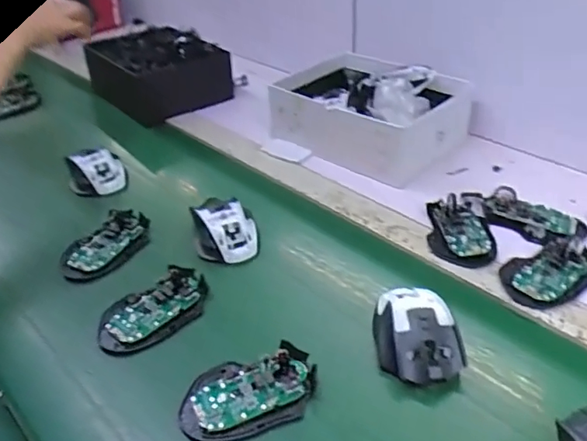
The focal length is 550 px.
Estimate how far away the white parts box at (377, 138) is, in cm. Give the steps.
Edge pixels: (269, 88), (467, 135)
True span ≈ 30.1 cm
Apparent span = √((467 - 269)² + (135 - 88)²) = 204 px
Depth = focal length × true span / apparent span = 550 × 30.1 / 204 = 81.2 cm
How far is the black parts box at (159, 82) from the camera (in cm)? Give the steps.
Edge pixels: (89, 74), (232, 75)
True span ≈ 26.0 cm
Apparent span = √((232 - 89)² + (75 - 74)²) = 143 px
Depth = focal length × true span / apparent span = 550 × 26.0 / 143 = 100.0 cm
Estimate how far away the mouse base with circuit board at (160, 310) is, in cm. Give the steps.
Edge pixels: (99, 347), (203, 275)
True span ≈ 12.4 cm
Apparent span = √((203 - 99)² + (347 - 275)²) = 126 px
Depth = focal length × true span / apparent span = 550 × 12.4 / 126 = 54.1 cm
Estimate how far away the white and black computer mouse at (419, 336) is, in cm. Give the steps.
Edge pixels: (419, 288), (419, 385)
True span ≈ 8.9 cm
Apparent span = 385 - 288 = 97 px
Depth = focal length × true span / apparent span = 550 × 8.9 / 97 = 50.5 cm
